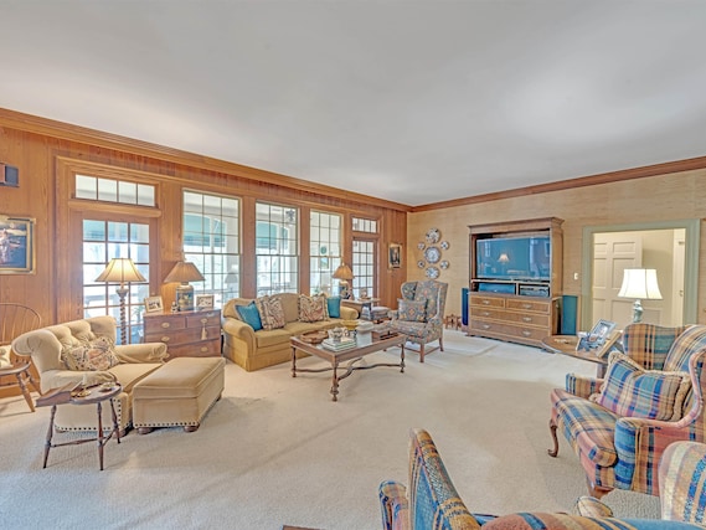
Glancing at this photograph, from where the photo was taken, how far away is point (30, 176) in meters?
3.28

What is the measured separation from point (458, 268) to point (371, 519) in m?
5.88

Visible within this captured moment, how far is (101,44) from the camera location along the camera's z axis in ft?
6.67

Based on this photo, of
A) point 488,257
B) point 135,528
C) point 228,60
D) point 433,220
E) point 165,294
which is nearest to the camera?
point 135,528

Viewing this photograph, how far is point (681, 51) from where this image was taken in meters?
2.13

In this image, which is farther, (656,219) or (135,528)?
(656,219)

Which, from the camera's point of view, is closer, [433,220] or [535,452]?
[535,452]

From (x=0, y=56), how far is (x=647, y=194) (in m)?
7.21

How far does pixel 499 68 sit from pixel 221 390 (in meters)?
3.62

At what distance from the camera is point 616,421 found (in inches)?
72.8

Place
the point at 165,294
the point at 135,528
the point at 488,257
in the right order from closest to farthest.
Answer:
the point at 135,528, the point at 165,294, the point at 488,257

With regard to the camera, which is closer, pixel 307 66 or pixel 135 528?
pixel 135 528

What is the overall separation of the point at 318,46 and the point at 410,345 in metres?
4.37

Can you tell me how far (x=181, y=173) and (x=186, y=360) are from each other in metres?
2.66

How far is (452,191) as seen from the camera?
629 cm

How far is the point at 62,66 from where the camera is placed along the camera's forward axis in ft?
7.48

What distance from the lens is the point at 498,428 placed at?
2.70 metres

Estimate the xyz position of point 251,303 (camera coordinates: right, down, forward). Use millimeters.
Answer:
(-1445, 543, 4525)

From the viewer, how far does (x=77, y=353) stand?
103 inches

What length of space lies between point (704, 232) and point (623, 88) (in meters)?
3.19

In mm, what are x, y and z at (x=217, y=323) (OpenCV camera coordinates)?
(-1829, 785, 4306)

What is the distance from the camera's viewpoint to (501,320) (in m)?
5.74

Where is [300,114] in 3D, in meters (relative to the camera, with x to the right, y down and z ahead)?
(-0.50, -1.42, 3.03)
